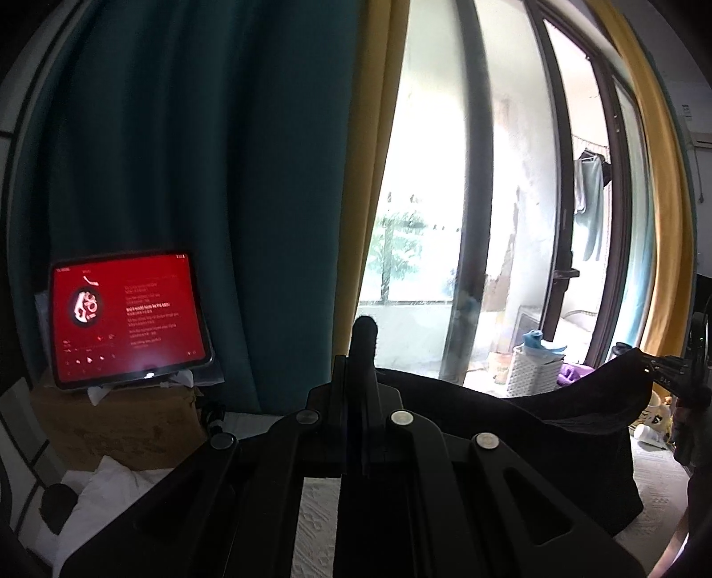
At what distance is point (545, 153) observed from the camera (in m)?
0.524

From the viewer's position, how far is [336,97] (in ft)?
0.848

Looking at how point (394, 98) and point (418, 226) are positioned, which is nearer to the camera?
point (394, 98)

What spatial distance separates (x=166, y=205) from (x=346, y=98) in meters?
0.273

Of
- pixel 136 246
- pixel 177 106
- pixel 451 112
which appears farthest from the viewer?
pixel 451 112

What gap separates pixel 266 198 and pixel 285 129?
0.288 feet

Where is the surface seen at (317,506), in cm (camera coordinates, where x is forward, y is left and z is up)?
(27.4, 4.8, -27.2)

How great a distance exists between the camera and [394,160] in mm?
443

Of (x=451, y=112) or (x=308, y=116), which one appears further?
(x=451, y=112)

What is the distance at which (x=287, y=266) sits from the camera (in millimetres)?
340

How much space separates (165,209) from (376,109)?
0.311 m

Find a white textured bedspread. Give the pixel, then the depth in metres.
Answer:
(316, 525), 0.244 metres

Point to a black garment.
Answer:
(512, 427)

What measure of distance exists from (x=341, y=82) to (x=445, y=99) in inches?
12.57

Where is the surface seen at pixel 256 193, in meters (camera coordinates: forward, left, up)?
(0.304, 0.119, 0.125)

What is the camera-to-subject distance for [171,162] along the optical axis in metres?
0.273

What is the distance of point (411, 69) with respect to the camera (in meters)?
0.400

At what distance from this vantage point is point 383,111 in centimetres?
29.6

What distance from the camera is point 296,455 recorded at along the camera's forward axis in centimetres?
6.2
